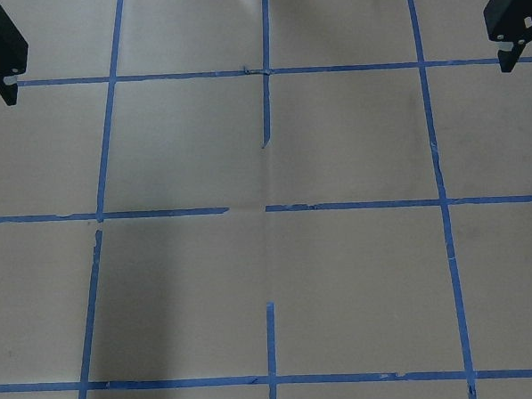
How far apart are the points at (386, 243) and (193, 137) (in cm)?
32.6
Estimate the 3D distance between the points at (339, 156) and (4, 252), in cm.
49.8
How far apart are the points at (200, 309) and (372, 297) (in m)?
0.230
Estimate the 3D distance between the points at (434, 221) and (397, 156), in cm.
11.2
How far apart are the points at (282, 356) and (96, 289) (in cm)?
26.9
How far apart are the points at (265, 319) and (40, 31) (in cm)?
62.3
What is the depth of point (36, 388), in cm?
79.8
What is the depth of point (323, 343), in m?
0.800
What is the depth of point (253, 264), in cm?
85.1
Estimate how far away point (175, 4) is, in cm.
104.7
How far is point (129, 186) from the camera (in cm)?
90.7
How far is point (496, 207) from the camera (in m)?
0.865
